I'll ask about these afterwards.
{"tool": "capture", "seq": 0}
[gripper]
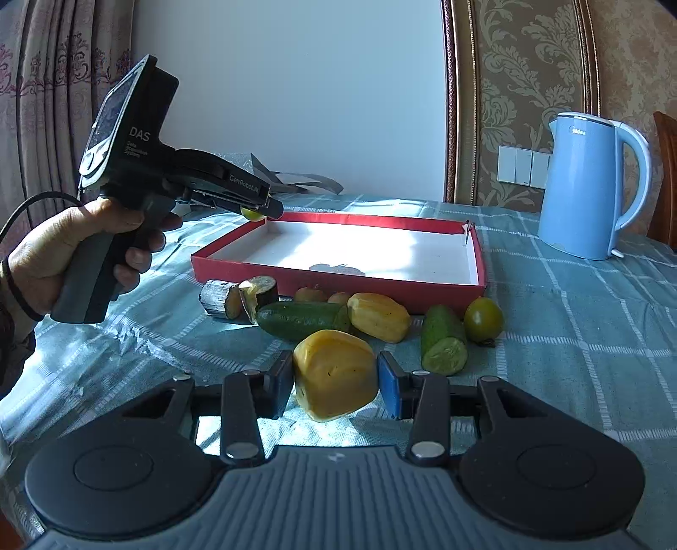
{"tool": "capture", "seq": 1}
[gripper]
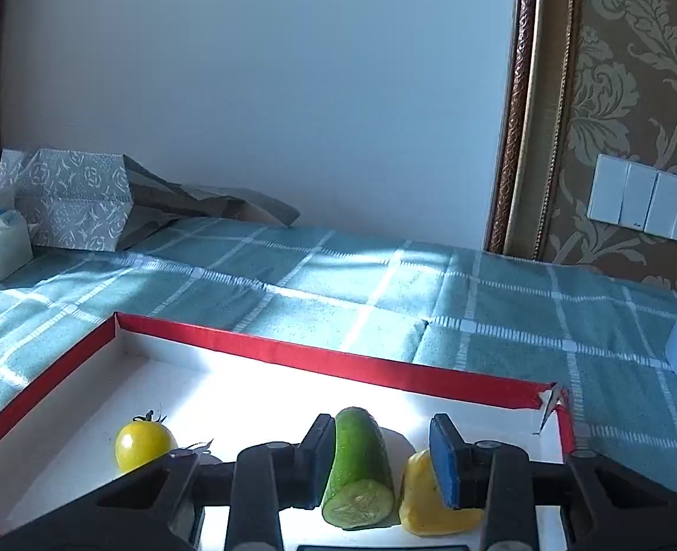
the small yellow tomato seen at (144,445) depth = 0.19 m.
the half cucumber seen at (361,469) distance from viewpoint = 0.18 m.
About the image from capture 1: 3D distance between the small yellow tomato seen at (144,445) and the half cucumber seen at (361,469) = 0.11 m.
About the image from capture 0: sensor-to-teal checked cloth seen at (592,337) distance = 0.23 m.
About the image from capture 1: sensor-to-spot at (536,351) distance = 0.33 m.
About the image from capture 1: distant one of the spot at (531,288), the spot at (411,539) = The spot at (531,288).
